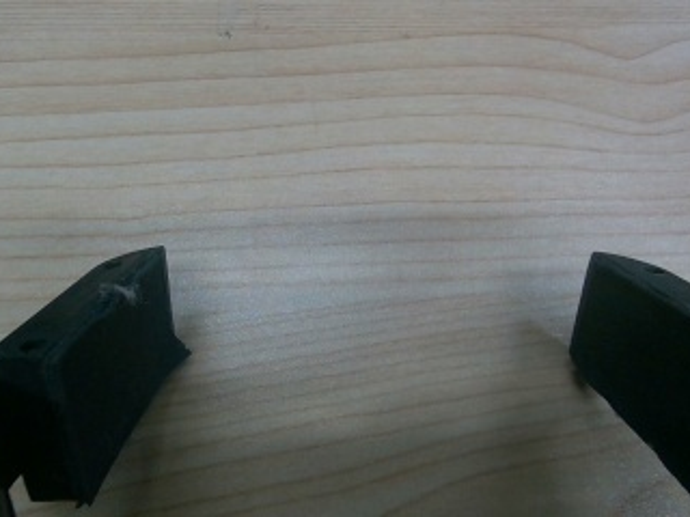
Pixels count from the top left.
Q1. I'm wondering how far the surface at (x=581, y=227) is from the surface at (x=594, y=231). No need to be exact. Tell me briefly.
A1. Around 3 mm, point to point.

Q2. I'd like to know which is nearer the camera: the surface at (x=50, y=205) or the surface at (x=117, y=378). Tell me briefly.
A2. I'd say the surface at (x=117, y=378).

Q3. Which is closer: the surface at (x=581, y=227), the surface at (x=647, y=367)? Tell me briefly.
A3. Looks like the surface at (x=647, y=367).

